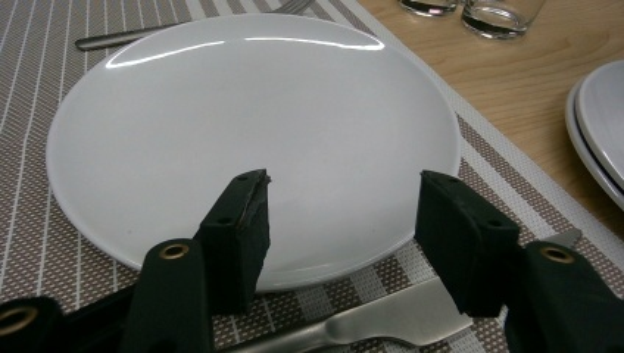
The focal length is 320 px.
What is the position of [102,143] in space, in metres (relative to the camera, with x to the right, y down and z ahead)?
(-0.101, -0.016, 0.153)

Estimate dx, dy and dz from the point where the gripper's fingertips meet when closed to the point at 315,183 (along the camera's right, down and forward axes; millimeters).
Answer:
(-9, -4, 40)

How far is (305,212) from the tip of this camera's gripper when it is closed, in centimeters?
3.4

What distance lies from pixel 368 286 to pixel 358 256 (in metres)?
0.018

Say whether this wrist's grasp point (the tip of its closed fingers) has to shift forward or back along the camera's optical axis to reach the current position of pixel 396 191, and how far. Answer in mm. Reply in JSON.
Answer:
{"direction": "forward", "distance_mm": 36}

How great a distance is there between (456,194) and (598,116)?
148mm

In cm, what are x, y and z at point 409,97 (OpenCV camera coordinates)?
(5.8, -4.7, 19.0)

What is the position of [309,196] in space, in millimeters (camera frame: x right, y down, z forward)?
(-1, 9, 148)

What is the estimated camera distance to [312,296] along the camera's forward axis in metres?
0.124

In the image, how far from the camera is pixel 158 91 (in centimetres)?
18.6

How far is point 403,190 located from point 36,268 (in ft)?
0.510

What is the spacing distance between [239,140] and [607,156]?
0.586 ft

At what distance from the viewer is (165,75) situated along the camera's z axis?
0.636 feet

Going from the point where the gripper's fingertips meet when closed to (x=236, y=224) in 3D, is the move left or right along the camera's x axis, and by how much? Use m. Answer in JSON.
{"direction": "left", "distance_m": 0.027}

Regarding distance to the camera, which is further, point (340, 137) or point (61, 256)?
point (340, 137)

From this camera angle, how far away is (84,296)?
0.388ft

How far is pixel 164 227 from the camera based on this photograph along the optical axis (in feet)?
0.426

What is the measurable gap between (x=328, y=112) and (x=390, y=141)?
0.132 ft

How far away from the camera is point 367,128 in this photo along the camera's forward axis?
0.179 metres

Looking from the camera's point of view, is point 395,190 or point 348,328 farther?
point 395,190

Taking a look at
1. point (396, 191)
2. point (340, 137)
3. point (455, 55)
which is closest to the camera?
point (396, 191)

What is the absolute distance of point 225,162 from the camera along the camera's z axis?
157 millimetres

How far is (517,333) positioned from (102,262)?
0.140m

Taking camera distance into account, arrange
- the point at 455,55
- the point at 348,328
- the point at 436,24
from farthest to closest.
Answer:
the point at 436,24
the point at 455,55
the point at 348,328

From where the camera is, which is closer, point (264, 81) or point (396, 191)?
point (396, 191)

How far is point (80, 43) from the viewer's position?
0.218m

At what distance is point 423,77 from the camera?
0.635 feet
